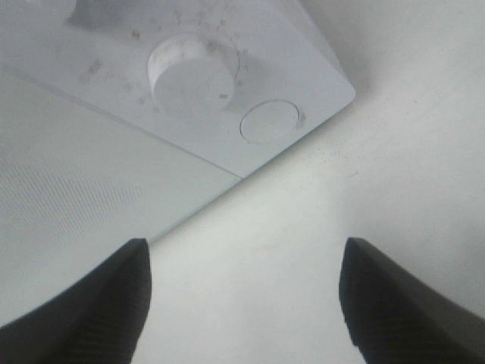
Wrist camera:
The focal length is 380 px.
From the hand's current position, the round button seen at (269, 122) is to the right.
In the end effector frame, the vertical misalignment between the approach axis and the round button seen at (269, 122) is 2 cm up.
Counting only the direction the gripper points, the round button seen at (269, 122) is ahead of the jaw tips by 11 cm.
